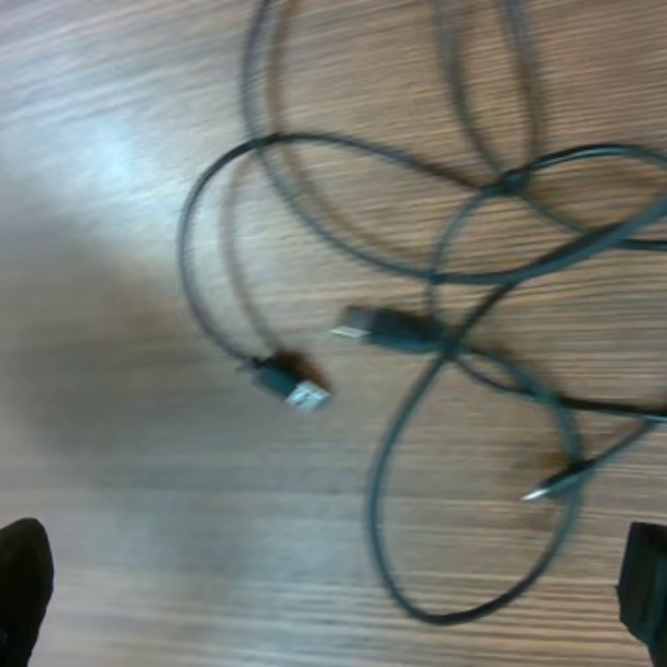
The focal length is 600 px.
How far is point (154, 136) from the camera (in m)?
0.26
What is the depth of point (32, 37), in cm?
26.8
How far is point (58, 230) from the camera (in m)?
0.29
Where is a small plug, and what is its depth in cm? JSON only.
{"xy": [395, 330], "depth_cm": 24.8}
